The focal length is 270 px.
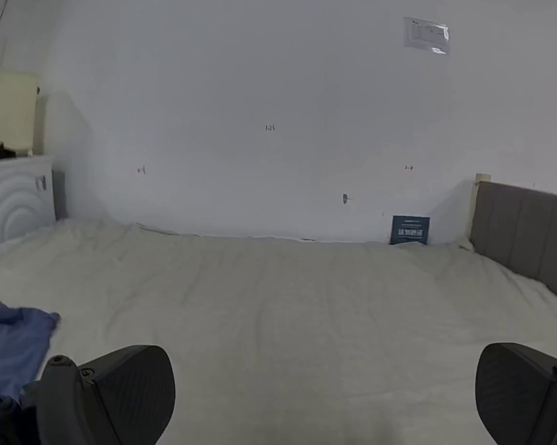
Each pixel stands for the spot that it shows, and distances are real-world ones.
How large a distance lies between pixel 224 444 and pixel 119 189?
1.33 meters

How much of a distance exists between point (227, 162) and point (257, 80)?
37.7cm

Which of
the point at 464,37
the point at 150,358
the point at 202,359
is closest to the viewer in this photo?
the point at 150,358

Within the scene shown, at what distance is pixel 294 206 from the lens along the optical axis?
116.7cm

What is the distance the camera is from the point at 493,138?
3.154 feet

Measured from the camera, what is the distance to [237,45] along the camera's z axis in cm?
105.2

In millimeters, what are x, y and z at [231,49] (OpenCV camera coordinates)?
(-240, -760, 1059)

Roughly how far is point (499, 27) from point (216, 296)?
1.69 meters

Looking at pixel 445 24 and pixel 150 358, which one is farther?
pixel 445 24

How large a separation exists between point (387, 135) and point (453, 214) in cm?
48.0

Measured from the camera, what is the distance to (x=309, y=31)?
994mm

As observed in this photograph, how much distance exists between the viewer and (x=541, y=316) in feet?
1.33

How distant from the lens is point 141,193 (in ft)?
4.14

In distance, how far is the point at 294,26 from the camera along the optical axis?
3.272 ft

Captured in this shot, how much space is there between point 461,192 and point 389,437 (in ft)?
3.69

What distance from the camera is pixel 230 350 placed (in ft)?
1.46

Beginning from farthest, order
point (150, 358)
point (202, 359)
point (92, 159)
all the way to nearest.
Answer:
point (92, 159)
point (202, 359)
point (150, 358)

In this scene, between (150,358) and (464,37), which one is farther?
(464,37)

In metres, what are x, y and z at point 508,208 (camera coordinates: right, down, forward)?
(0.788, -0.043, 0.716)

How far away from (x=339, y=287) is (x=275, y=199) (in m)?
0.58

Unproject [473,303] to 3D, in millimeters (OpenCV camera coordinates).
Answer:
(469, 207, 535)

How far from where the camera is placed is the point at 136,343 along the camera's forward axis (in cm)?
43.4

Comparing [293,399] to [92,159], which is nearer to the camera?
[293,399]
